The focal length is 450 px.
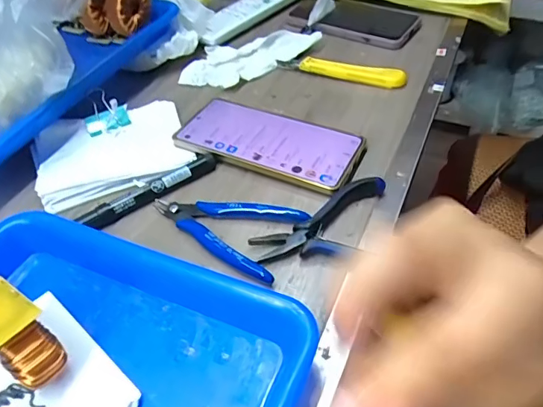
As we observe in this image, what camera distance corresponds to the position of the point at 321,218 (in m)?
0.343

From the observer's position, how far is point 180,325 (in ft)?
0.972

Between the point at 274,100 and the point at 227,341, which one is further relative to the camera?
the point at 274,100

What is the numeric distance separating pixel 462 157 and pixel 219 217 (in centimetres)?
54.2

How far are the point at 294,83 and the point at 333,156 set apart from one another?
145 millimetres

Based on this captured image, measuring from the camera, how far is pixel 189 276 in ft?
0.971

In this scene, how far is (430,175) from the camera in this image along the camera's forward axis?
4.400 ft

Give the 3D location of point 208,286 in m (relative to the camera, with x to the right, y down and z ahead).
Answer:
(-0.041, 0.054, 0.292)

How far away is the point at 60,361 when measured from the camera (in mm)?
260

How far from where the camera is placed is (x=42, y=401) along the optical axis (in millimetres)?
268

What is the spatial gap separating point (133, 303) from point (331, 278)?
13.8 centimetres

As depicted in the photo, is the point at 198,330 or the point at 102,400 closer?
the point at 102,400

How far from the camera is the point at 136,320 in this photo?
30.2cm

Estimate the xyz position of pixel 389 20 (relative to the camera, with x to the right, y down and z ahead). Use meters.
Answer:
(0.156, -0.241, 0.594)

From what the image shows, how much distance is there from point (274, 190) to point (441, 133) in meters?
1.129

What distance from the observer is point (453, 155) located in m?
0.757

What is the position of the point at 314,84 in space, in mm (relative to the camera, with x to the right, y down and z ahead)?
(46, -128, 485)

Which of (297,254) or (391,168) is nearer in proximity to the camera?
(297,254)

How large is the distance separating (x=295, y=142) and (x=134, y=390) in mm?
238

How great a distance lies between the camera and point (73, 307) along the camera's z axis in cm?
31.2

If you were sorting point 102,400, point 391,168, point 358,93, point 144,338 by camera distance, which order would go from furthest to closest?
1. point 358,93
2. point 391,168
3. point 144,338
4. point 102,400

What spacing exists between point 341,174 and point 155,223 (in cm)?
15.9

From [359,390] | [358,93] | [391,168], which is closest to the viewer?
[359,390]
